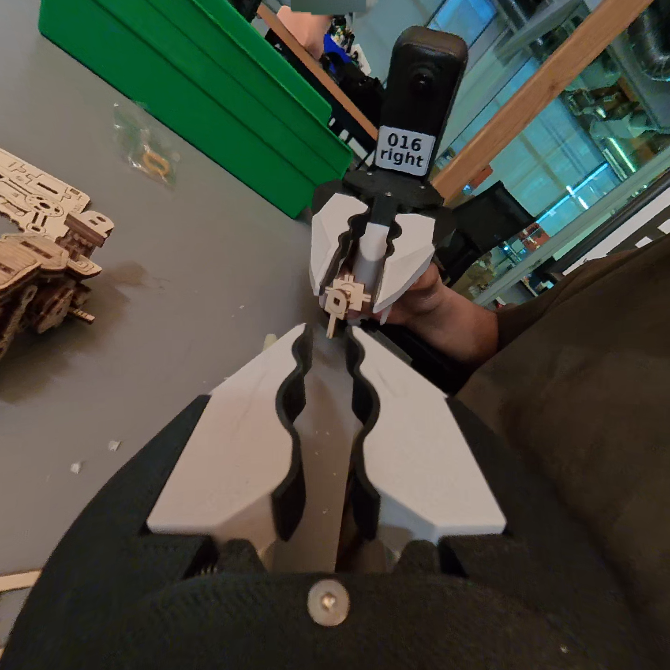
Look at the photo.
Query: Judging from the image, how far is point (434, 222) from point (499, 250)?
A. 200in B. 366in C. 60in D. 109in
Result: A. 200in
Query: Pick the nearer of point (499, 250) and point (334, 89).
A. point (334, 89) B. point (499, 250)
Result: A. point (334, 89)
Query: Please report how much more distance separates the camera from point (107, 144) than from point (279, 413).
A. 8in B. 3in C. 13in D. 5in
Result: A. 8in
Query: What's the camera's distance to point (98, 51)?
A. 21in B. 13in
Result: B. 13in
